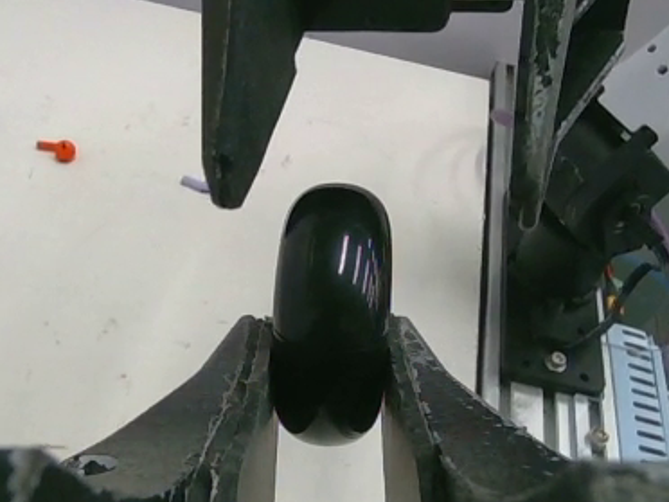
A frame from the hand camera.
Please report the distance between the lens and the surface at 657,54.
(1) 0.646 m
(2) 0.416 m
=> 2
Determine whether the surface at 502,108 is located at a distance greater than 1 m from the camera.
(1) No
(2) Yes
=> 1
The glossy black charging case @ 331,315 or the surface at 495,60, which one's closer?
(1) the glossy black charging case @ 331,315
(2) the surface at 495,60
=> 1
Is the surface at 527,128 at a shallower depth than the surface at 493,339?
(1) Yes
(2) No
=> 1
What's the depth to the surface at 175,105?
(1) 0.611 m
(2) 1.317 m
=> 1
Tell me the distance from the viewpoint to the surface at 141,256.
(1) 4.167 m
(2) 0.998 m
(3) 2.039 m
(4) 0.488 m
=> 4
